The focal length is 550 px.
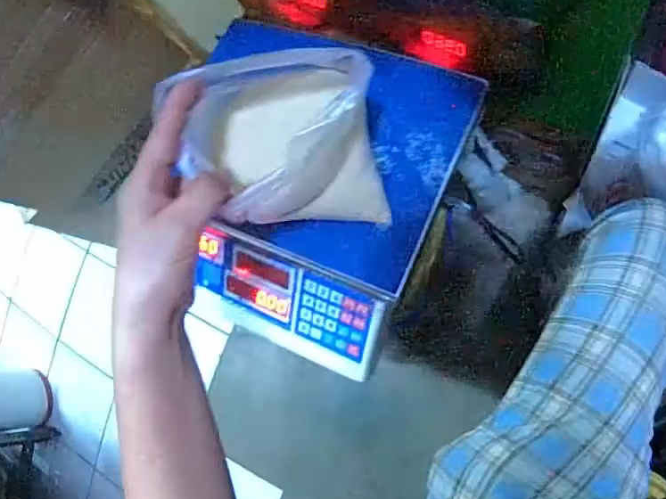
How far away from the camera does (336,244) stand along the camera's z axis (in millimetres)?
493

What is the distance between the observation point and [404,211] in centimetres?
48.5

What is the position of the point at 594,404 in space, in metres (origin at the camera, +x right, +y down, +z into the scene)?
(0.196, 0.117, 0.369)

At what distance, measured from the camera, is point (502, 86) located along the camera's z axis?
0.651m

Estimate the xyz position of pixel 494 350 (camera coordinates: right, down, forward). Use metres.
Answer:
(0.252, 0.157, 0.822)

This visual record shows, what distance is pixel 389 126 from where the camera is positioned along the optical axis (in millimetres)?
501

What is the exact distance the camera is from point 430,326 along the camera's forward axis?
0.828 metres

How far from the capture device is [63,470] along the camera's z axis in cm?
100.8

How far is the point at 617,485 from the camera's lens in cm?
37.7

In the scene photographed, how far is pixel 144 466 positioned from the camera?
314 mm

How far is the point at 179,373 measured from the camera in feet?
1.072

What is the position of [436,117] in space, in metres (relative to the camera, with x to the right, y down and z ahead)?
(0.093, -0.123, 0.491)
